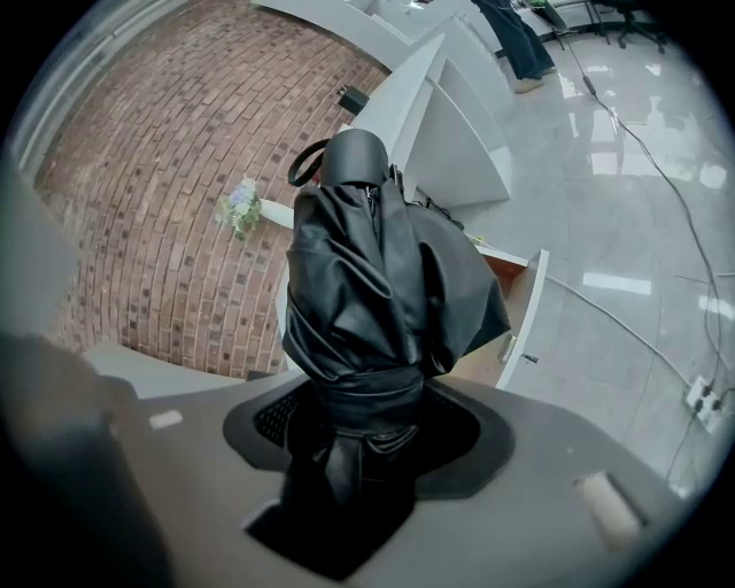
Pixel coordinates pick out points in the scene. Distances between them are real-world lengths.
Distance, pixel (x=476, y=326) to pixel (x=323, y=337)? Answer: 7.1 centimeters
Depth to pixel (x=476, y=326), please. Answer: 7.4 centimeters
How far back from the lens is pixel (x=370, y=357)? Answer: 7.2 centimeters
Can you tell how far the folded black umbrella seen at (x=378, y=265) is from the camera? Answer: 6.9 centimeters
How much is the distance from pixel (x=248, y=309) to the drawer seen at (x=525, y=309)? Answer: 89.5 centimeters
